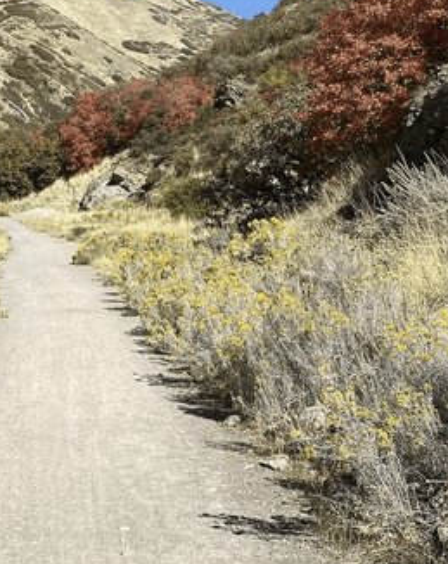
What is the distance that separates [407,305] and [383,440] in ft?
8.81

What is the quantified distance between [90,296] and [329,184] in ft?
16.0

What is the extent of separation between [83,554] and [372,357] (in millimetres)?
2633

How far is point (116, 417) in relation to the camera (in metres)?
6.82

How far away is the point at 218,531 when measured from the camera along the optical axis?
4.73m

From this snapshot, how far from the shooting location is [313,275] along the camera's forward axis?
314 inches

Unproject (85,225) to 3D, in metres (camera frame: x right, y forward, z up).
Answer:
(-4.83, 25.12, 1.97)

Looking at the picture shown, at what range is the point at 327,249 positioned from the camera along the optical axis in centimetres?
887

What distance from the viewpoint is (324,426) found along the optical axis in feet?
18.2

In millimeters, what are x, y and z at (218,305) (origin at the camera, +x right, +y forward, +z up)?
(-82, 8152, -225)

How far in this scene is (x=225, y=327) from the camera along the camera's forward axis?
7.55 m

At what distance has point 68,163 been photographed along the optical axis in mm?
38407

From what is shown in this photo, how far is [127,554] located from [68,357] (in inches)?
184

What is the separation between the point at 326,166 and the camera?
14762 millimetres

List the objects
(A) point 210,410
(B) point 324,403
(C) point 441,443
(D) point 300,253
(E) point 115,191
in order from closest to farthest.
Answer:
(C) point 441,443
(B) point 324,403
(A) point 210,410
(D) point 300,253
(E) point 115,191

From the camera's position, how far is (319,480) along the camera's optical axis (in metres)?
5.36

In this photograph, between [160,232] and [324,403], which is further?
[160,232]

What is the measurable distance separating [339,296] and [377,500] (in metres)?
3.09

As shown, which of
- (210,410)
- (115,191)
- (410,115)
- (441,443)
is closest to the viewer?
(441,443)

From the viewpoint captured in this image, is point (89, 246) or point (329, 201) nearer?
point (329, 201)

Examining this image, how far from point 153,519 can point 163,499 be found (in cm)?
33

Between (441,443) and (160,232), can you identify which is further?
(160,232)

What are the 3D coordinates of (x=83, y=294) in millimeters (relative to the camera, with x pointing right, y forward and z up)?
(-2576, 13331, -222)
